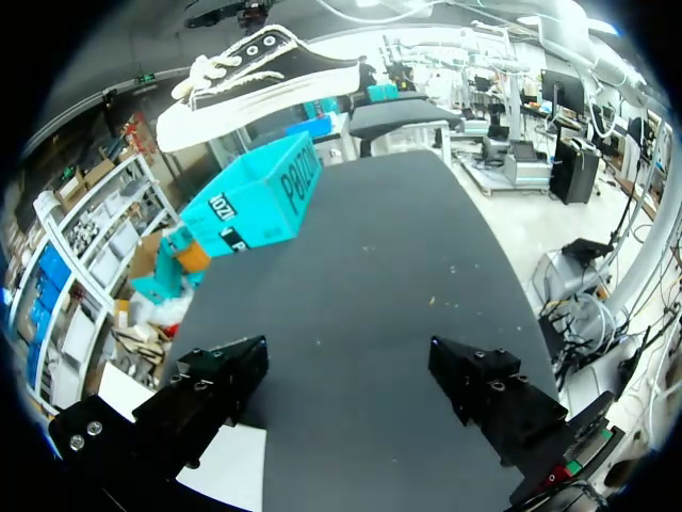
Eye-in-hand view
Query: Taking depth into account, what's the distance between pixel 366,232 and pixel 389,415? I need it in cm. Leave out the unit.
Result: 33.7
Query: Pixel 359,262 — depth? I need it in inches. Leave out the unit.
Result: 15.7
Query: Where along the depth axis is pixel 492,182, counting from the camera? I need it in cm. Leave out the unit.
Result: 156.1
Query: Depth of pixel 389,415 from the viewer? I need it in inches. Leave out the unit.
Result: 8.5
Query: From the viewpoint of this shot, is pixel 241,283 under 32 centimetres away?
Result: no
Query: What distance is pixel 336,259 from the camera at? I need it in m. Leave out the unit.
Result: 0.418
